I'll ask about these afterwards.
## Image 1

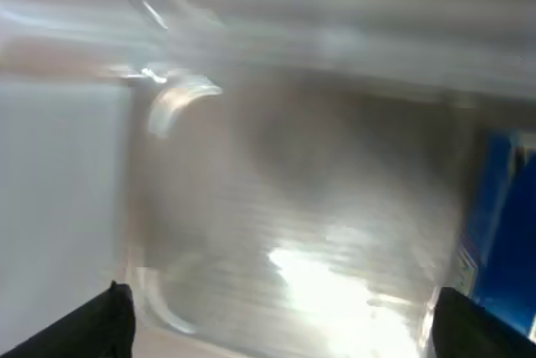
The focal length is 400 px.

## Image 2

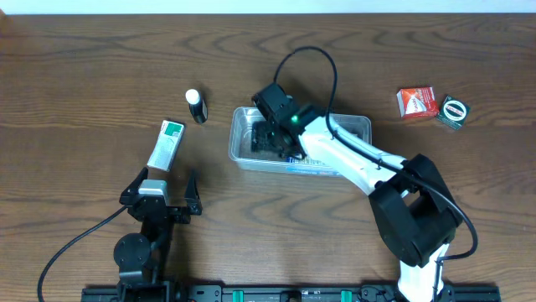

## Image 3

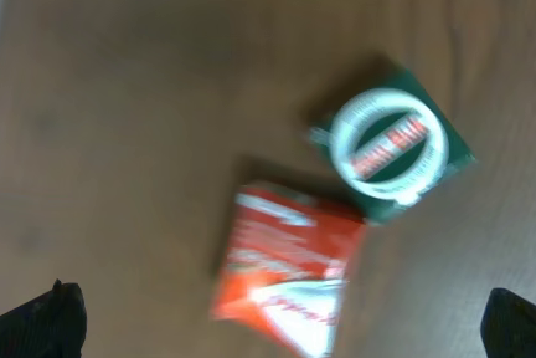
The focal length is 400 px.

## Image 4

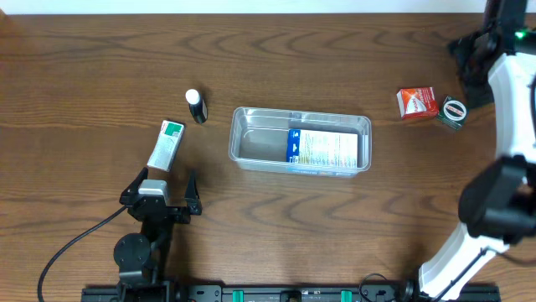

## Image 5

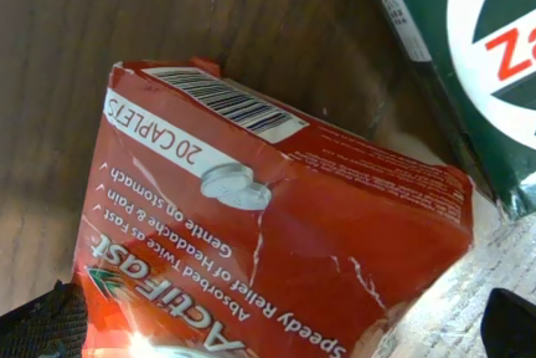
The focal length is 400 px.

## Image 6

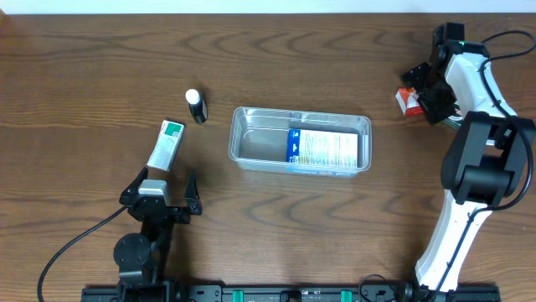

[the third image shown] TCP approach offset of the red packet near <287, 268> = 10.9 centimetres.
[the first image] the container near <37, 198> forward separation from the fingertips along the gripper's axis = 8.2 centimetres.
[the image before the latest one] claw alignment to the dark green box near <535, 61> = 4.5 centimetres right and 5.9 centimetres up.
